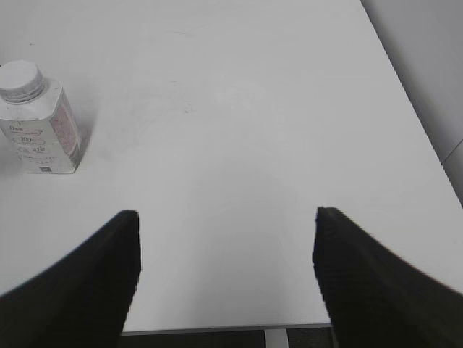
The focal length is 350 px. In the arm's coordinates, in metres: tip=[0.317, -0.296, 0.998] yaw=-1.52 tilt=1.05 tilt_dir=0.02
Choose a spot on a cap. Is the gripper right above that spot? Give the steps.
Cap: at (22, 79)
Going straight down, the gripper lands at: (210, 346)
Offset right in the picture ~ -0.175 m
Offset up in the picture ~ 0.198 m
Picture right, in the arm's axes = (cos(yaw), sin(yaw)) = (cos(-1.52), sin(-1.52)) = (0.051, -0.999)
Picture up, in the arm's axes = (-sin(yaw), cos(yaw)) = (0.999, 0.051)
Move = offset right * picture right + offset up * picture up = -0.175 * (0.051, -0.999) + 0.198 * (0.999, 0.051) = (0.189, 0.185) m
Target = tip + move = (0.317, -0.296) + (0.189, 0.185) = (0.506, -0.111) m
Length of the move = sqrt(0.189**2 + 0.185**2) = 0.264 m
Lined up (within 0.02 m)? 0.264 >= 0.02, so no
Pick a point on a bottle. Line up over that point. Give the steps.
Bottle: at (37, 122)
Going straight down, the gripper lands at: (210, 346)
Offset right in the picture ~ -0.167 m
Offset up in the picture ~ 0.178 m
Picture right, in the arm's axes = (cos(yaw), sin(yaw)) = (cos(-1.52), sin(-1.52)) = (0.051, -0.999)
Picture up, in the arm's axes = (-sin(yaw), cos(yaw)) = (0.999, 0.051)
Move = offset right * picture right + offset up * picture up = -0.167 * (0.051, -0.999) + 0.178 * (0.999, 0.051) = (0.169, 0.176) m
Target = tip + move = (0.317, -0.296) + (0.169, 0.176) = (0.486, -0.120) m
Length of the move = sqrt(0.169**2 + 0.176**2) = 0.244 m
Already lined up (within 0.02 m)? 0.244 >= 0.02, so no
